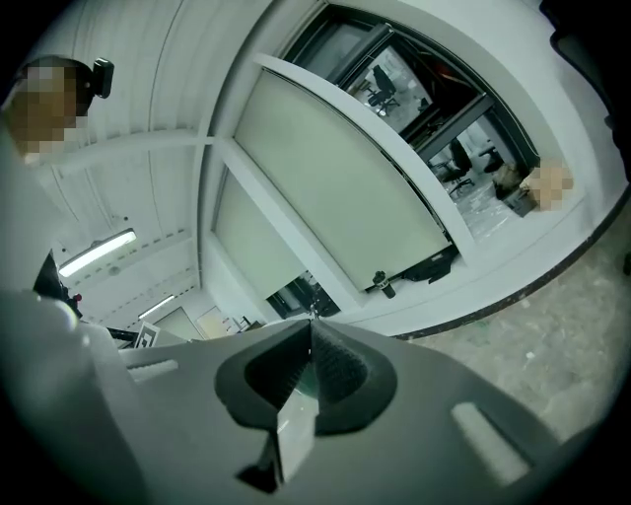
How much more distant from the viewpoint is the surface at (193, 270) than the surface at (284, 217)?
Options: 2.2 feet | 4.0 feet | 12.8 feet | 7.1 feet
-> 7.1 feet
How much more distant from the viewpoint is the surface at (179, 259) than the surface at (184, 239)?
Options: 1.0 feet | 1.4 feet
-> 1.4 feet
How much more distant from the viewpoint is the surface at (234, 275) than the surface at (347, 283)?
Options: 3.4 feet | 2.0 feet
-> 3.4 feet
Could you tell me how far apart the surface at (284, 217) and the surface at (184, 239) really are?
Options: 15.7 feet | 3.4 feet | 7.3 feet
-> 7.3 feet
